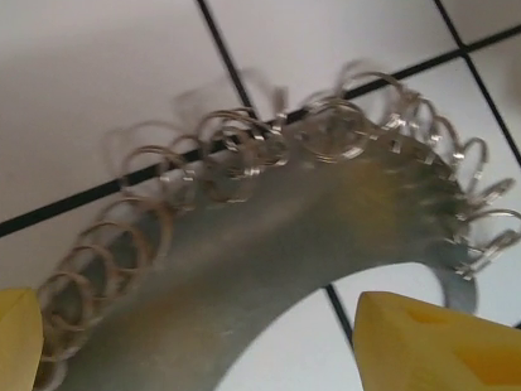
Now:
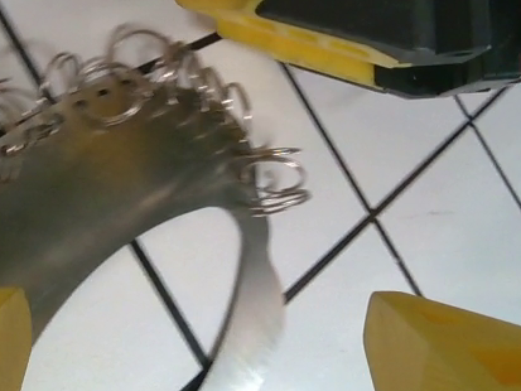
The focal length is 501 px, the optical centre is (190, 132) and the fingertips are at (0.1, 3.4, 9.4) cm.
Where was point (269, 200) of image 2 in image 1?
[476, 262]
